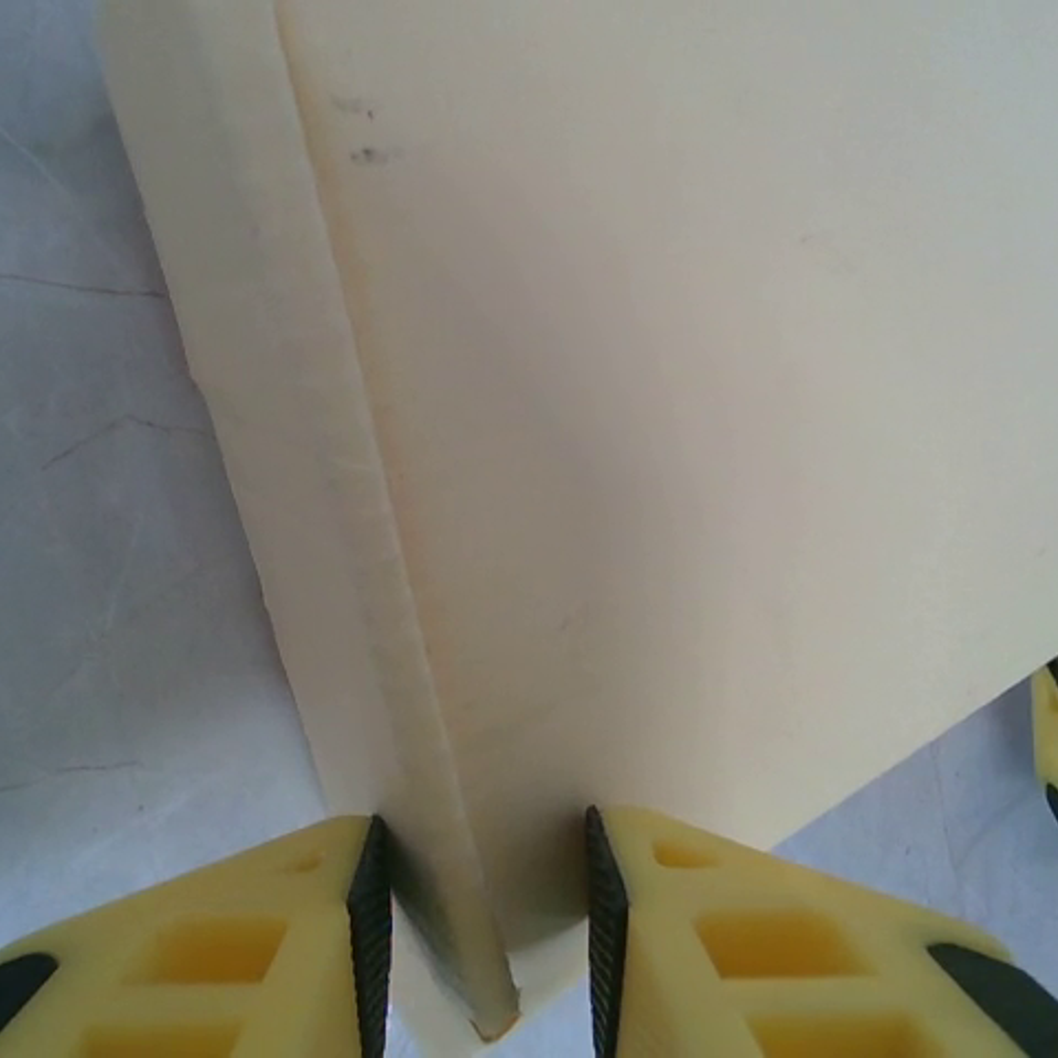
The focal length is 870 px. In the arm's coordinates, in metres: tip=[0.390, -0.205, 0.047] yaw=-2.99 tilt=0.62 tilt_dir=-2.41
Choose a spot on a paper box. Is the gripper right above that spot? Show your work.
Paper box: pixel (732, 397)
Spot straight below the gripper: (484, 859)
Gap right in the image ≈ 0.024 m
Gap up in the image ≈ 0.049 m
Image right, in the arm's axes = (cos(yaw), sin(yaw)) = (cos(-2.99), sin(-2.99)) = (-0.989, -0.151)
Image up, in the arm's axes = (-sin(yaw), cos(yaw)) = (0.151, -0.989)
Move = gap right × image right + gap up × image up = 0.024 × (-0.989, -0.151) + 0.049 × (0.151, -0.989) = (-0.016, -0.052) m
Goal = tip + move = (0.390, -0.205) + (-0.016, -0.052) = (0.374, -0.257) m
Length of the move = √((-0.016)² + (-0.052)²) = 0.054 m
Lined up (within 0.02 m)? 0.054 ≥ 0.02, so no
